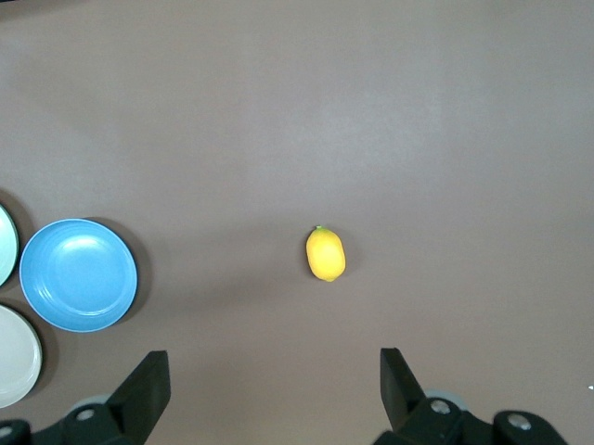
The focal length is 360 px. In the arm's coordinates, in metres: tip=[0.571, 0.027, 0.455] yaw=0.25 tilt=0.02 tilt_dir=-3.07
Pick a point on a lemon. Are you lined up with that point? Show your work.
Lemon: at (325, 249)
Spot straight below the gripper: (296, 229)
Offset right in the image ≈ 0.045 m
Offset up in the image ≈ -0.025 m
Image right, in the arm's axes = (cos(yaw), sin(yaw)) = (cos(0.25), sin(0.25)) = (0.969, 0.247)
Image up, in the arm's axes = (-sin(yaw), cos(yaw)) = (-0.247, 0.969)
Move = offset right * image right + offset up * image up = 0.045 * (0.969, 0.247) + (-0.025) * (-0.247, 0.969) = (0.050, -0.013) m
New position = tip + move = (0.571, 0.027) + (0.050, -0.013) = (0.621, 0.014) m
Distance to move = sqrt(0.050^2 + (-0.013)^2) = 0.052 m
Lined up (within 0.02 m)? 0.052 >= 0.02, so no
